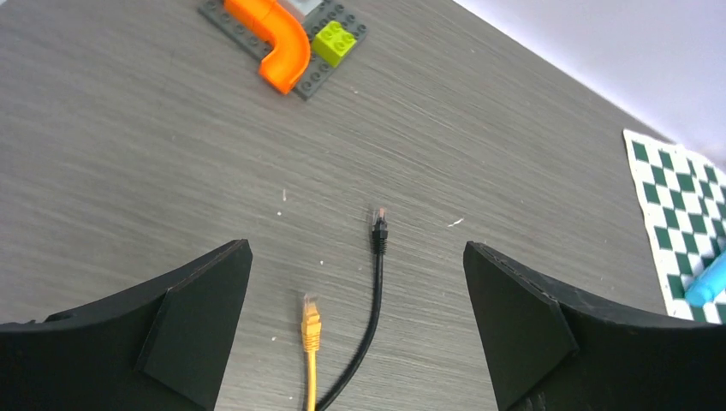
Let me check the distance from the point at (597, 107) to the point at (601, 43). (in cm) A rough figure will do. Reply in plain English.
The direct distance between the point at (597, 107) and the point at (601, 43) works out to 10cm.
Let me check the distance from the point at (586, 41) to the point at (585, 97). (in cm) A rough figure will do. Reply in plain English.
The direct distance between the point at (586, 41) and the point at (585, 97) works out to 9cm.
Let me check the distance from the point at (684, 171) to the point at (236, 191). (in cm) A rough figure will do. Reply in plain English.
The direct distance between the point at (684, 171) and the point at (236, 191) works out to 77cm.
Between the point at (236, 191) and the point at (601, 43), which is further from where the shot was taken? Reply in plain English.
Of the two, the point at (601, 43) and the point at (236, 191), the farther is the point at (601, 43).
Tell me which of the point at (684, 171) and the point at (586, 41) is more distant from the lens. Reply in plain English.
Comparing how far the point at (684, 171) and the point at (586, 41) are from the camera, the farther is the point at (684, 171).
